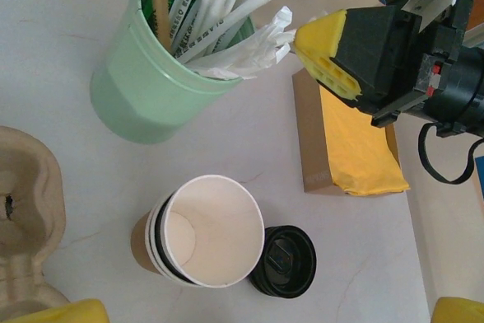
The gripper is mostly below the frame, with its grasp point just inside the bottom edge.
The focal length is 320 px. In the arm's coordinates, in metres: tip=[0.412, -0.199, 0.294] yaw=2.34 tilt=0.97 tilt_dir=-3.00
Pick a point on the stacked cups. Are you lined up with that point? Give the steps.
Stacked cups: at (207, 232)
Going straight down, the gripper lands at: (79, 298)
Offset right in the image ≈ 0.099 m
Offset up in the image ≈ 0.064 m
Image right, in the arm's axes = (cos(yaw), sin(yaw)) = (cos(2.34), sin(2.34)) = (-0.696, 0.718)
Image up, in the arm's axes = (-sin(yaw), cos(yaw)) = (-0.718, -0.696)
Move = offset right × image right + offset up × image up = 0.099 × (-0.696, 0.718) + 0.064 × (-0.718, -0.696) = (-0.115, 0.027) m
New position = tip + move = (0.412, -0.199) + (-0.115, 0.027) = (0.297, -0.172) m
Distance to move = √((-0.115)² + 0.027²) = 0.118 m
Lined up (within 0.02 m)? 0.118 ≥ 0.02, so no
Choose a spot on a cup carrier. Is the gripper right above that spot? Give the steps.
Cup carrier: at (25, 204)
Going straight down, the gripper lands at: (79, 298)
Offset right in the image ≈ -0.056 m
Offset up in the image ≈ 0.068 m
Image right, in the arm's axes = (cos(yaw), sin(yaw)) = (cos(2.34), sin(2.34)) = (-0.696, 0.718)
Image up, in the arm's axes = (-sin(yaw), cos(yaw)) = (-0.718, -0.696)
Move = offset right × image right + offset up × image up = -0.056 × (-0.696, 0.718) + 0.068 × (-0.718, -0.696) = (-0.010, -0.088) m
New position = tip + move = (0.412, -0.199) + (-0.010, -0.088) = (0.402, -0.287) m
Distance to move = √((-0.010)² + (-0.088)²) = 0.089 m
Lined up (within 0.02 m)? 0.089 ≥ 0.02, so no
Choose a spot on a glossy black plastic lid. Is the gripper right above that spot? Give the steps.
Glossy black plastic lid: at (281, 261)
Going straight down, the gripper lands at: (79, 298)
Offset right in the image ≈ 0.221 m
Offset up in the image ≈ 0.041 m
Image right, in the arm's axes = (cos(yaw), sin(yaw)) = (cos(2.34), sin(2.34)) = (-0.696, 0.718)
Image up, in the arm's axes = (-sin(yaw), cos(yaw)) = (-0.718, -0.696)
Move = offset right × image right + offset up × image up = 0.221 × (-0.696, 0.718) + 0.041 × (-0.718, -0.696) = (-0.183, 0.130) m
New position = tip + move = (0.412, -0.199) + (-0.183, 0.130) = (0.229, -0.069) m
Distance to move = √((-0.183)² + 0.130²) = 0.224 m
Lined up (within 0.02 m)? 0.224 ≥ 0.02, so no
